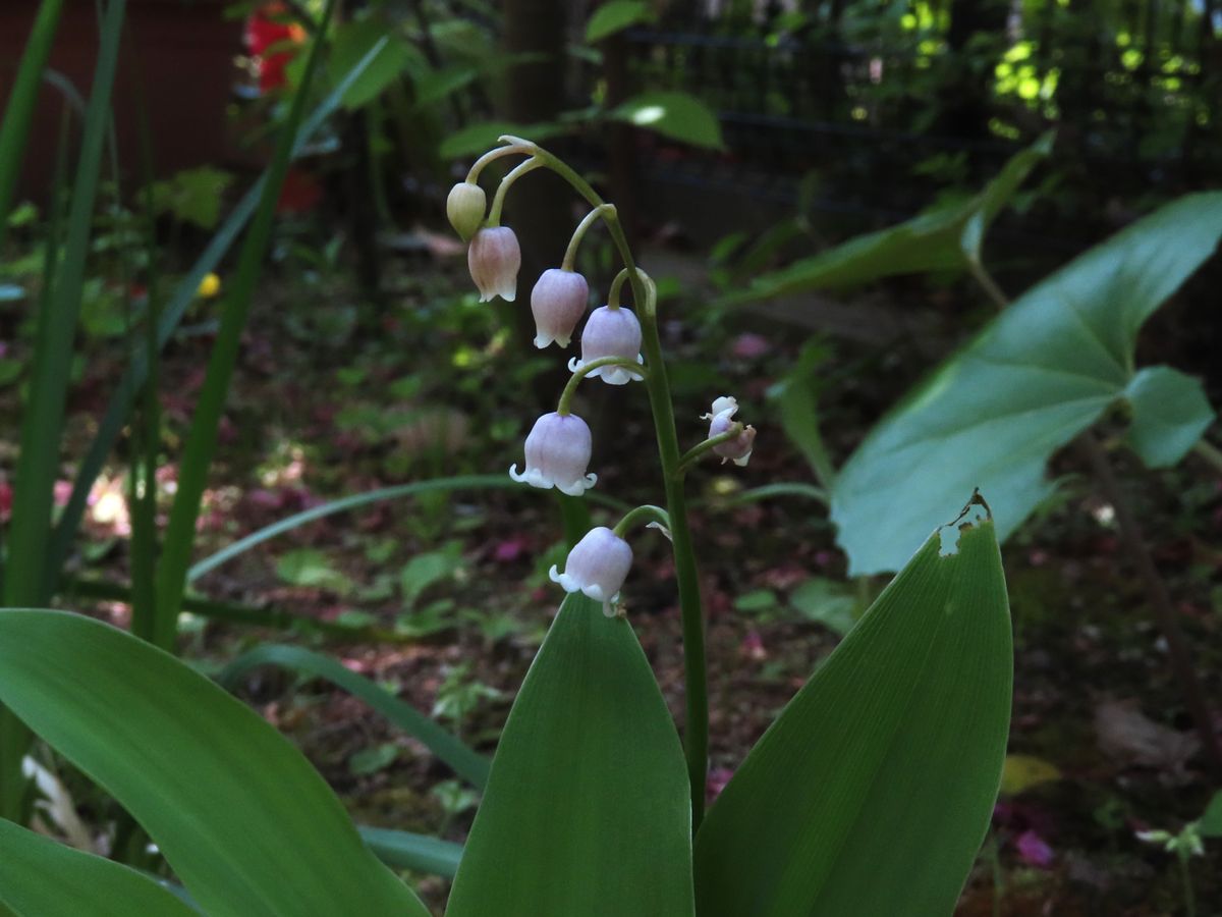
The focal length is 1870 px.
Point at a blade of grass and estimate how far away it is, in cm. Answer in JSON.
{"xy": [167, 326], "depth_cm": 31.8}
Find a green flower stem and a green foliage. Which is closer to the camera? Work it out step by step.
Green flower stem: pixel (672, 494), depth ≈ 22.8 cm
Green foliage: pixel (904, 243), depth ≈ 36.4 cm
Compare the depths: 22.8 < 36.4
Closer to the camera: green flower stem
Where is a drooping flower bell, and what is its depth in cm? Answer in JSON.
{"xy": [597, 568], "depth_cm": 22.7}
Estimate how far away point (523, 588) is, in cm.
47.3
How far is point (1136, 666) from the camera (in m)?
0.411
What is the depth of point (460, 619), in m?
0.453
